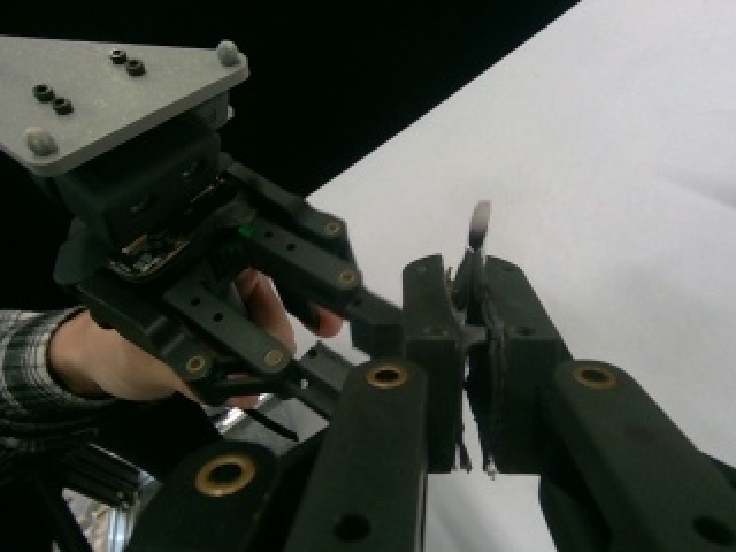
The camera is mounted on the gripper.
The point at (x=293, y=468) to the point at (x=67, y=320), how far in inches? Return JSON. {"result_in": 9.4}
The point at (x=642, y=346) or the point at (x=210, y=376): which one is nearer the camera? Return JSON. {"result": "point at (x=210, y=376)"}
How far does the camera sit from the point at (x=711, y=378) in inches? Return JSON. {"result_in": 7.8}
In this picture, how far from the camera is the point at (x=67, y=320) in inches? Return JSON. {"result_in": 10.1}
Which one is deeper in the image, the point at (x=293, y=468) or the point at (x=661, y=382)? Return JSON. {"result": "point at (x=661, y=382)"}
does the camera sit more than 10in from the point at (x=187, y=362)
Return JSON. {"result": false}
